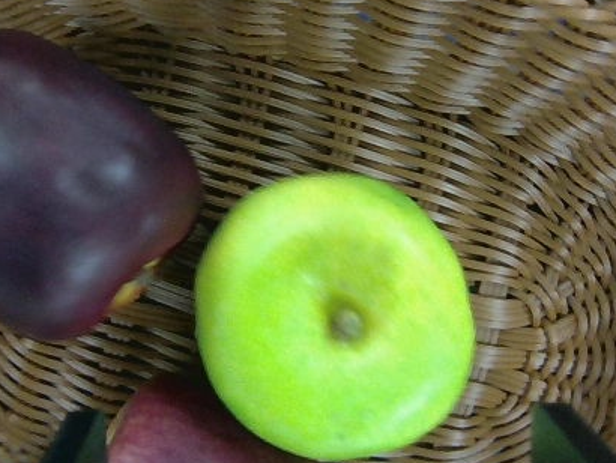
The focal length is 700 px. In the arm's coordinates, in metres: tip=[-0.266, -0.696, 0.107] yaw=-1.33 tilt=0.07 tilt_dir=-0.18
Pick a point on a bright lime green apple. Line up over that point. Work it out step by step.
Bright lime green apple: pixel (335, 314)
Going straight down, the gripper lands at: (289, 316)
Error right in the picture ≈ 0.010 m
Error up in the picture ≈ 0.016 m
Picture right, in the arm's axes = (cos(yaw), sin(yaw)) = (cos(-1.33), sin(-1.33)) = (0.238, -0.971)
Picture up, in the arm's axes = (-sin(yaw), cos(yaw)) = (0.971, 0.238)
Move = error right * picture right + error up * picture up = 0.010 * (0.238, -0.971) + 0.016 * (0.971, 0.238) = (0.018, -0.006) m
Goal = tip + move = (-0.266, -0.696) + (0.018, -0.006) = (-0.248, -0.702) m
Distance to move = sqrt(0.018^2 + (-0.006)^2) = 0.019 m
Lined up before moving (within 0.02 m)? 0.019 < 0.02, so yes
